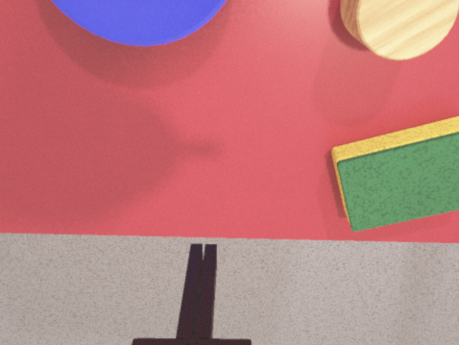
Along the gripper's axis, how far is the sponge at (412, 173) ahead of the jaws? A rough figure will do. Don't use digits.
Fourteen centimetres.
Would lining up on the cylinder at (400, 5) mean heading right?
Yes.
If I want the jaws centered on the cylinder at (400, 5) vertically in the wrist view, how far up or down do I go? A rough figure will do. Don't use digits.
Up: eight centimetres.
